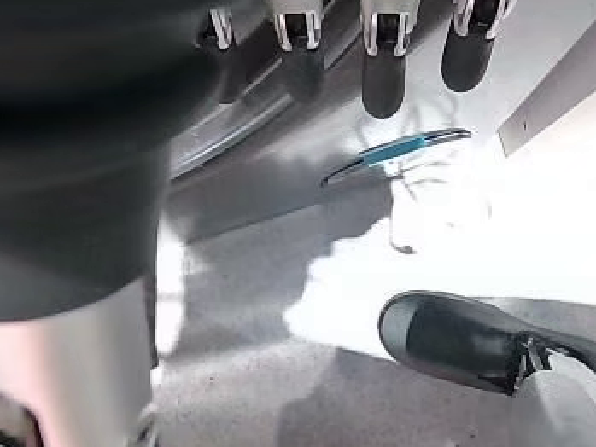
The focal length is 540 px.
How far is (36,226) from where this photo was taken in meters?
0.067

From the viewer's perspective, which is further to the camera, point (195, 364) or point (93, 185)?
point (195, 364)

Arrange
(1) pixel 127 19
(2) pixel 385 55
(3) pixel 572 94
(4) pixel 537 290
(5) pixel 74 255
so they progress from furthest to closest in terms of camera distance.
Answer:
1. (4) pixel 537 290
2. (3) pixel 572 94
3. (2) pixel 385 55
4. (5) pixel 74 255
5. (1) pixel 127 19

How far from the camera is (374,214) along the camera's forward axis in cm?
56.3

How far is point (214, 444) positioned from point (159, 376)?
94mm

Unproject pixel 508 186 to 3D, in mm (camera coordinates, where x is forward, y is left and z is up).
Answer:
(542, -213, 37)

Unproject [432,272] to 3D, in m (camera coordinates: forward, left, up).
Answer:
(0.546, -0.138, -0.050)

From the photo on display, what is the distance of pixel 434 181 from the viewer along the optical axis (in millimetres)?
555

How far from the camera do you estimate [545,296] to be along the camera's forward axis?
52.5cm

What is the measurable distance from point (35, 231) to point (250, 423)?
1.772 ft

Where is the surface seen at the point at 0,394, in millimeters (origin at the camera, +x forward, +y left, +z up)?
(82, 44, -26)

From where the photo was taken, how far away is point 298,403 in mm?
559

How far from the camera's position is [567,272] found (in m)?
0.524

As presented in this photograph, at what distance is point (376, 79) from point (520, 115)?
1.115 ft

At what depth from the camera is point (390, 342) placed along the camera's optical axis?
0.529 m

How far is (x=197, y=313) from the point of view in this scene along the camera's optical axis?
0.589 m

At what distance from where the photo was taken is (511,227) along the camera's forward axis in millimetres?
537

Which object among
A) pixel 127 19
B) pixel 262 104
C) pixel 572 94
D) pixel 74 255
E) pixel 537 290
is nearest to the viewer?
pixel 127 19

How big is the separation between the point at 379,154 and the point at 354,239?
19.1cm

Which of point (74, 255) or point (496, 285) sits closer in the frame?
point (74, 255)

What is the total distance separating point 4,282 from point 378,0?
103 mm

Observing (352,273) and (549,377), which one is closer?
(549,377)
